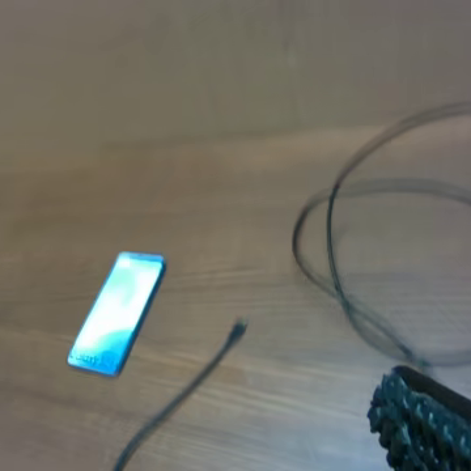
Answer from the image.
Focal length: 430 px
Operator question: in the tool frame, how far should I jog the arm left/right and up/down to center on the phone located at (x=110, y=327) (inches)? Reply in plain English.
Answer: Aligning the claw with the phone located at (x=110, y=327) in the tool frame takes 3.3 in left and 9.8 in down.
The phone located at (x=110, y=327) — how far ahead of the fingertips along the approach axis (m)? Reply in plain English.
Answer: The axial distance from the jaws to the phone located at (x=110, y=327) is 0.352 m.
